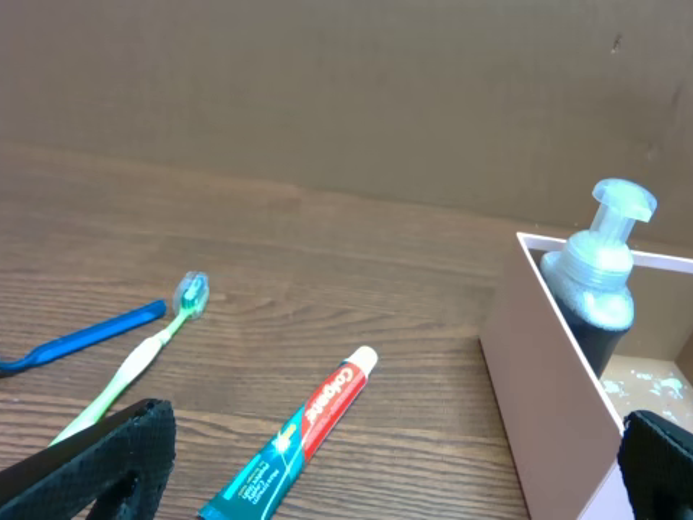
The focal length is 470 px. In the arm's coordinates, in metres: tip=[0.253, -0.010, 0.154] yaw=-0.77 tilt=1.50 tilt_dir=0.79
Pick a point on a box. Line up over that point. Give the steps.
Box: pixel (546, 390)
Spot straight below the gripper: below the image
Offset right in the image ≈ 0.104 m
Offset up in the image ≈ 0.122 m
Image right, in the arm's axes = (cos(yaw), sin(yaw)) = (cos(-0.77), sin(-0.77)) = (0.718, -0.696)
Image up, in the arm's axes = (-sin(yaw), cos(yaw)) = (0.696, 0.718)
Move = offset right × image right + offset up × image up = 0.104 × (0.718, -0.696) + 0.122 × (0.696, 0.718) = (0.160, 0.015) m
New position = tip + move = (0.253, -0.010) + (0.160, 0.015) = (0.413, 0.005) m
Distance to move = √(0.160² + 0.015²) = 0.161 m
Lined up already (within 0.02 m)? 0.161 ≥ 0.02, so no
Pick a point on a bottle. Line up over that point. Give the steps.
Bottle: pixel (596, 282)
Spot straight below the gripper: below the image
Offset right in the image ≈ 0.133 m
Offset up in the image ≈ 0.171 m
Image right, in the arm's axes = (cos(yaw), sin(yaw)) = (cos(-0.77), sin(-0.77)) = (0.718, -0.696)
Image up, in the arm's axes = (-sin(yaw), cos(yaw)) = (0.696, 0.718)
Move = offset right × image right + offset up × image up = 0.133 × (0.718, -0.696) + 0.171 × (0.696, 0.718) = (0.215, 0.030) m
New position = tip + move = (0.253, -0.010) + (0.215, 0.030) = (0.468, 0.020) m
Distance to move = √(0.215² + 0.030²) = 0.217 m
Lined up already (within 0.02 m)? 0.217 ≥ 0.02, so no
